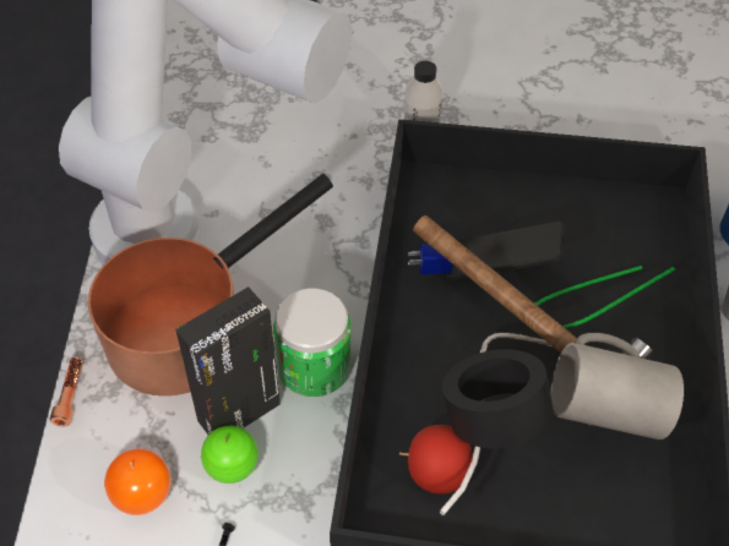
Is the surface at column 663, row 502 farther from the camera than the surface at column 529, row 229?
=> nope
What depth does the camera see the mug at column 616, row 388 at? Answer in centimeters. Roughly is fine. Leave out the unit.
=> 108
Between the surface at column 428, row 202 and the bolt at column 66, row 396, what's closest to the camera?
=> bolt at column 66, row 396
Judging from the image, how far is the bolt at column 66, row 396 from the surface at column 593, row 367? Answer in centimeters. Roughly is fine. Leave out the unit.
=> 60
